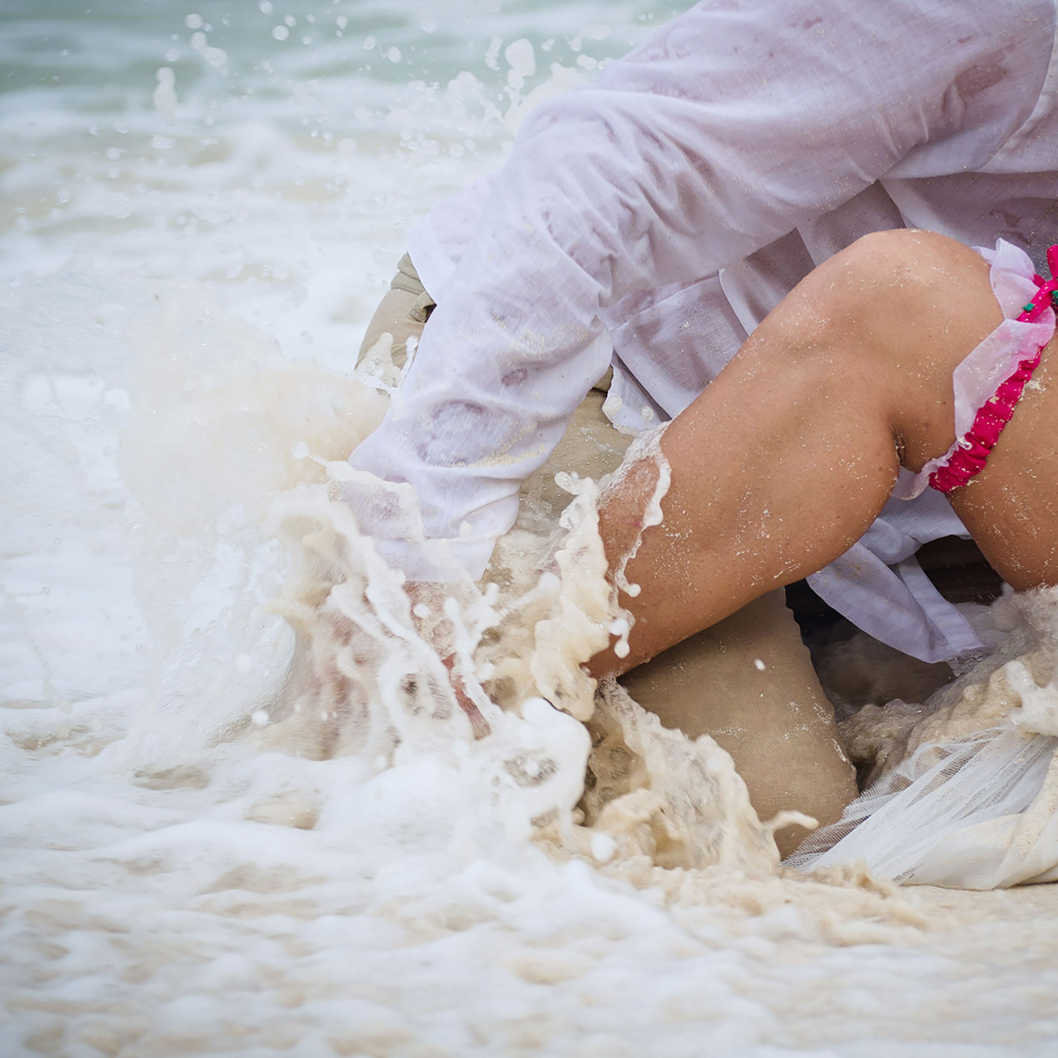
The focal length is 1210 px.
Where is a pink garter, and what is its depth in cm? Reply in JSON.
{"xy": [999, 365], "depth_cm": 67.5}
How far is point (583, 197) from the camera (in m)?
0.740
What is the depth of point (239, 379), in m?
0.786
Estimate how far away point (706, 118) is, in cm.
75.0
